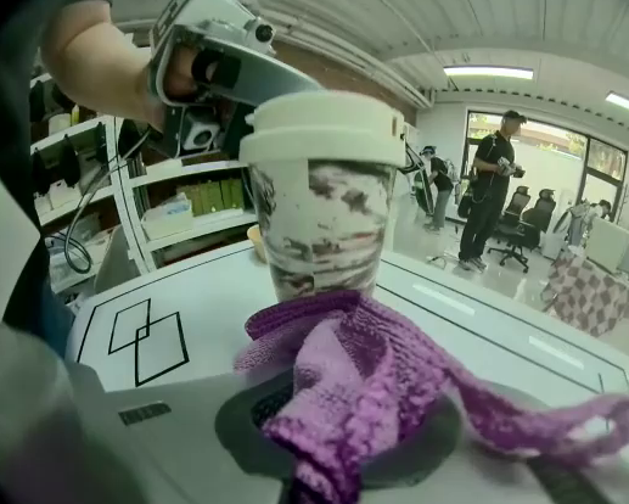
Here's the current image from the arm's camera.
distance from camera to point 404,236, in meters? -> Roughly 2.961m
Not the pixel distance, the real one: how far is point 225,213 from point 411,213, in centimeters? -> Roughly 363.6cm
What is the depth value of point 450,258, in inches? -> Roughly 85.8in
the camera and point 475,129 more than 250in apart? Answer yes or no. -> No
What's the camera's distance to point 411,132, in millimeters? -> Roughly 3439mm
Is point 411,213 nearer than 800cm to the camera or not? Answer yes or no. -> Yes
